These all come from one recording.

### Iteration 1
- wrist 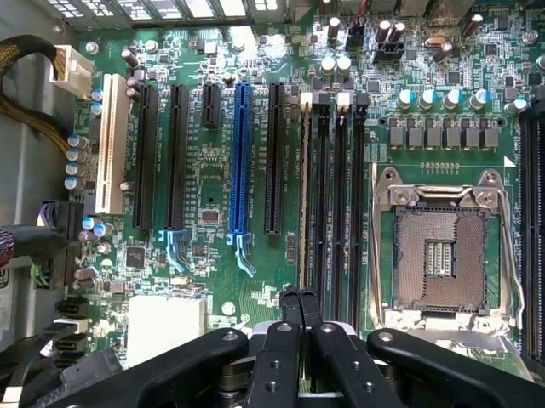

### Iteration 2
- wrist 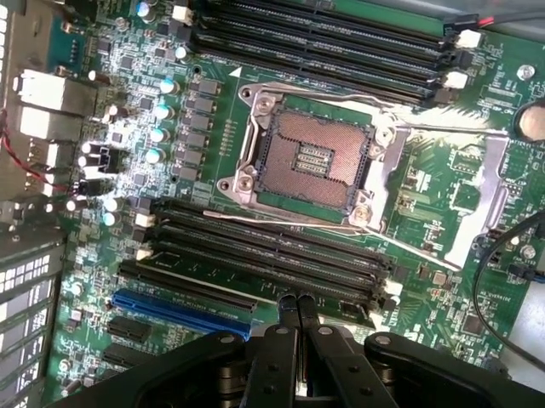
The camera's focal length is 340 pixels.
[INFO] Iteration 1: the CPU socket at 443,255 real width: 0.08 metres
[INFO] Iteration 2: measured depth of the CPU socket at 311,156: 0.19 metres
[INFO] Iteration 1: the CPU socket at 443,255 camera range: 0.19 metres
